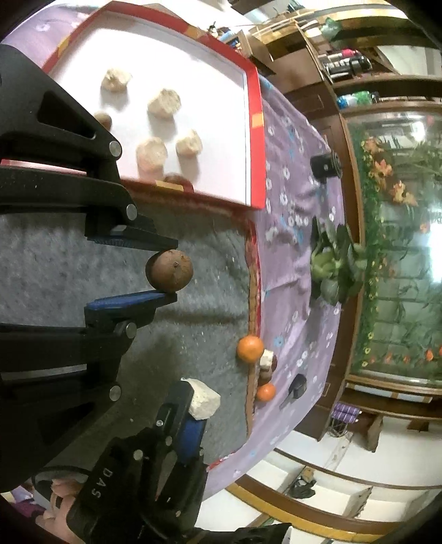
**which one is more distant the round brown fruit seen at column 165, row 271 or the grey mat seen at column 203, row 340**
the grey mat

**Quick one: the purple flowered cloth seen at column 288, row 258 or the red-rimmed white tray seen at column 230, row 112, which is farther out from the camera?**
the purple flowered cloth

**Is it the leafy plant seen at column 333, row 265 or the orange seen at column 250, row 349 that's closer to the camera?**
the orange

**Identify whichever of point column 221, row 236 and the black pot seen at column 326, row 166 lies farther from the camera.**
the black pot seen at column 326, row 166

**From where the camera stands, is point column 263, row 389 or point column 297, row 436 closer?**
point column 263, row 389

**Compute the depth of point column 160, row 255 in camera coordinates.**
4.1 in

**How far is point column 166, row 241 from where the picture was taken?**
4.2 in

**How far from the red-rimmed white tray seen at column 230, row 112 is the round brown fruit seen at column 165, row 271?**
9.6 in

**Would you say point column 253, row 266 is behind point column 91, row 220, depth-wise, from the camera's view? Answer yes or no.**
yes

